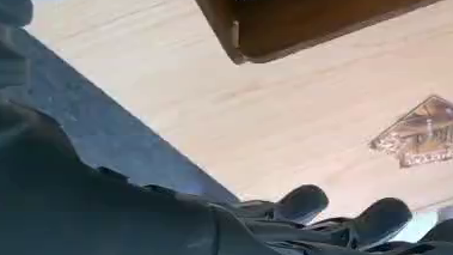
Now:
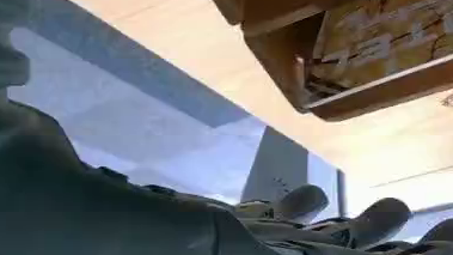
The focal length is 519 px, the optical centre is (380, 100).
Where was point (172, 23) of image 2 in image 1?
[111, 46]
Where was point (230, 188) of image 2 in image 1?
out of view
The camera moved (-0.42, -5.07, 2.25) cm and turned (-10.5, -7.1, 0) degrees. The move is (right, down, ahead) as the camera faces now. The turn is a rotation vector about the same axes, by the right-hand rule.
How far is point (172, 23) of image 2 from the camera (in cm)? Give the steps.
Same point in image 1: (111, 46)
Lens distortion: small
Corrected for the turn = (111, 46) rotated by (10.5, 7.1, 0) degrees = (180, -47)
Parallax in y = -47 − 23 = -70 px
Pixels from centre = -47 − 100 = -147 px
Depth = (focal length × move down − pixels from centre × move ahead) / parallax = (519 × (-5.07) − (-147) × 2.25) / (-70) = (-2631.33 − (-330.75)) / (-70) = -2300.58 / (-70) = 32.9 cm
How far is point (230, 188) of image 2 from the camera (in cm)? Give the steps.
Same point in image 1: out of view, so can't triangulate
Estimated depth ≈ 290.5 cm
